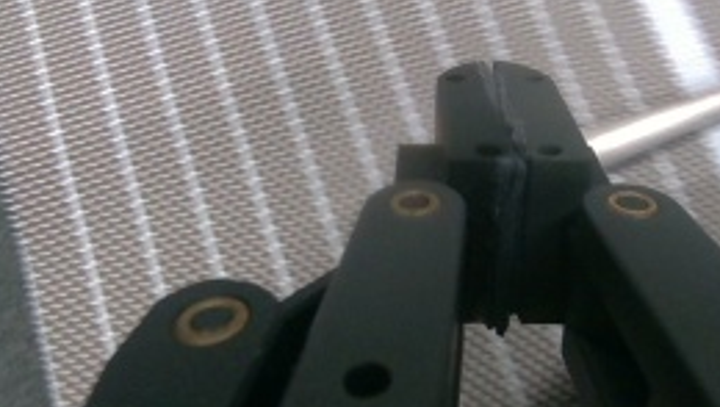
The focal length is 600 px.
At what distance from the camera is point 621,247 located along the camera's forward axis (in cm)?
6.8

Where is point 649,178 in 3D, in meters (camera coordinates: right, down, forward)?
(0.066, -0.006, 0.129)

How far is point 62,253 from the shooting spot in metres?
0.139

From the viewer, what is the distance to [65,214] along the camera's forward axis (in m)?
0.140

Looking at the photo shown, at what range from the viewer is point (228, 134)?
0.140 meters

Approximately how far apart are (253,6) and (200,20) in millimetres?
13

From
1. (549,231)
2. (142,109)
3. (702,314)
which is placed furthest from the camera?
(142,109)

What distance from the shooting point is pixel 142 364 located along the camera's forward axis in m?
0.062

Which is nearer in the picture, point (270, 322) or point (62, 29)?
point (270, 322)

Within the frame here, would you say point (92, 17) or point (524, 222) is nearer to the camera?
point (524, 222)

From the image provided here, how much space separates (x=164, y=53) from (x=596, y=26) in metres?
0.102

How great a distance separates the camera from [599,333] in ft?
0.258

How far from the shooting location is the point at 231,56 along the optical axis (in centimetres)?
14.3

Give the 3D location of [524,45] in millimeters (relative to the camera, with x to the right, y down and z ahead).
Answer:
(39, -38, 137)

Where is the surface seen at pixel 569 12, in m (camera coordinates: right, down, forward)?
(0.051, -0.046, 0.138)

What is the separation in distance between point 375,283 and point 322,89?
0.268 ft

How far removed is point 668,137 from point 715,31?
3.1 centimetres

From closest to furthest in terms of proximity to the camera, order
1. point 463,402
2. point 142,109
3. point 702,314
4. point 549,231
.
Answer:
1. point 702,314
2. point 549,231
3. point 463,402
4. point 142,109

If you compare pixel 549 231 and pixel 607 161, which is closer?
pixel 549 231

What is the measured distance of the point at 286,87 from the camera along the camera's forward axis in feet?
0.462

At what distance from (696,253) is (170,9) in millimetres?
127

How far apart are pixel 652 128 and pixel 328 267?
0.080 meters

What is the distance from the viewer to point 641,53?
0.441 feet
